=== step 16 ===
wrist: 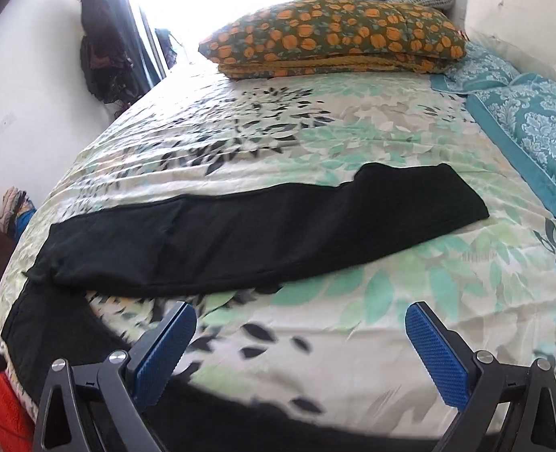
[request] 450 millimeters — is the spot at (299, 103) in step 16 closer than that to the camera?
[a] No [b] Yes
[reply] [a]
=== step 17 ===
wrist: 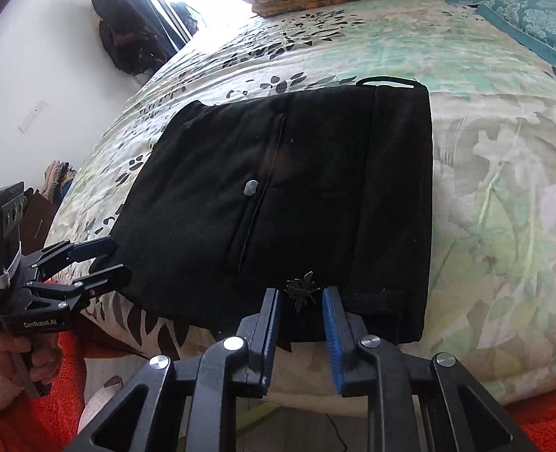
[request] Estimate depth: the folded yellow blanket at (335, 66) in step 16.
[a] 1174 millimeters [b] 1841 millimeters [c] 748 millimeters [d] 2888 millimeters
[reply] [c]
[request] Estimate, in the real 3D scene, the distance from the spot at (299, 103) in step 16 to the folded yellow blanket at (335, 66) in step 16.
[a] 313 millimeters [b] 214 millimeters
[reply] [a]
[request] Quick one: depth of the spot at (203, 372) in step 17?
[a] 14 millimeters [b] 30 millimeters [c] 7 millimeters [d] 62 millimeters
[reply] [d]
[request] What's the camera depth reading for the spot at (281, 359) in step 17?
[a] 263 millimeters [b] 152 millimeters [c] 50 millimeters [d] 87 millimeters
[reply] [b]
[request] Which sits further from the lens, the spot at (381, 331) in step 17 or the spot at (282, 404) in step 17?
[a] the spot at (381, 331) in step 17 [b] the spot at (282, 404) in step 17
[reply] [b]
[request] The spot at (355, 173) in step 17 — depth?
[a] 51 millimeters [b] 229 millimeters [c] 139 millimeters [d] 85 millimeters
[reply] [c]
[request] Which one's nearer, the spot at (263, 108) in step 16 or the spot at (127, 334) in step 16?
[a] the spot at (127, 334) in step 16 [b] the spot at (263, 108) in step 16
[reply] [a]
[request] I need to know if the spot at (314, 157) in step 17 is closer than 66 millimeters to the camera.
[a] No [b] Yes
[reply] [a]
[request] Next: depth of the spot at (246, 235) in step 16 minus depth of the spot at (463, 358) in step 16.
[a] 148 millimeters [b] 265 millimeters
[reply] [b]
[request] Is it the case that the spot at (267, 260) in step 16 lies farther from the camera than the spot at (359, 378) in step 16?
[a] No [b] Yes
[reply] [b]
